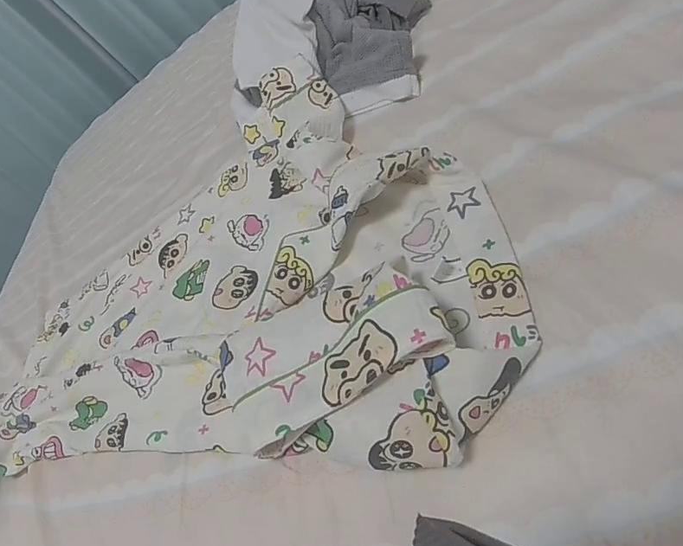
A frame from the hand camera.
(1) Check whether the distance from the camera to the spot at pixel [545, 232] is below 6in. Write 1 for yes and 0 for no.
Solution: 0
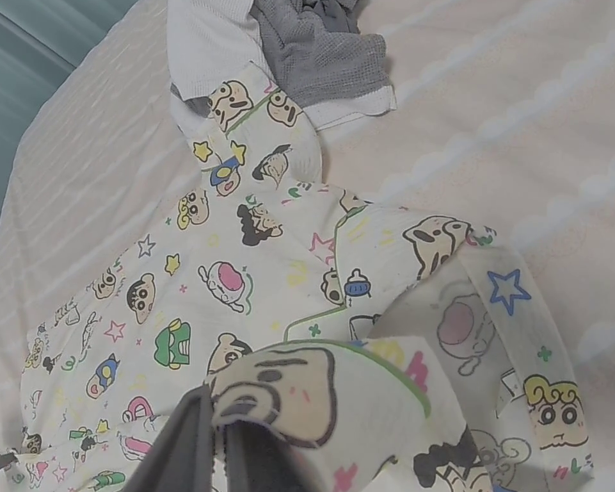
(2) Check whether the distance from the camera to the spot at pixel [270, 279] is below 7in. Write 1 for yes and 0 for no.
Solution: 0
